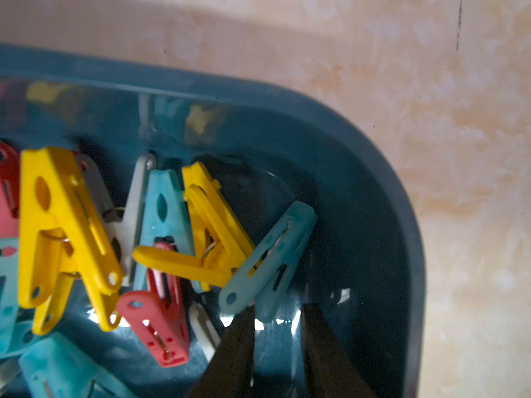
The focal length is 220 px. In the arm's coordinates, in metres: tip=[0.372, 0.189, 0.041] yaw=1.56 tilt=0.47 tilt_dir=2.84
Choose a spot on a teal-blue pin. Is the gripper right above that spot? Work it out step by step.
Teal-blue pin: pixel (268, 262)
Going straight down, the gripper lands at: (274, 319)
Offset right in the picture ≈ -0.002 m
Offset up in the picture ≈ 0.024 m
Picture right, in the arm's axes = (cos(yaw), sin(yaw)) = (cos(1.56), sin(1.56)) = (0.011, 1.000)
Picture up, in the arm's axes = (-sin(yaw), cos(yaw)) = (-1.000, 0.011)
Move = offset right · picture right + offset up · picture up = -0.002 · (0.011, 1.000) + 0.024 · (-1.000, 0.011) = (-0.024, -0.002) m
Target = tip + move = (0.372, 0.189) + (-0.024, -0.002) = (0.348, 0.187) m
Length of the move = √((-0.024)² + (-0.002)²) = 0.024 m
Lined up (within 0.02 m)? 0.024 ≥ 0.02, so no
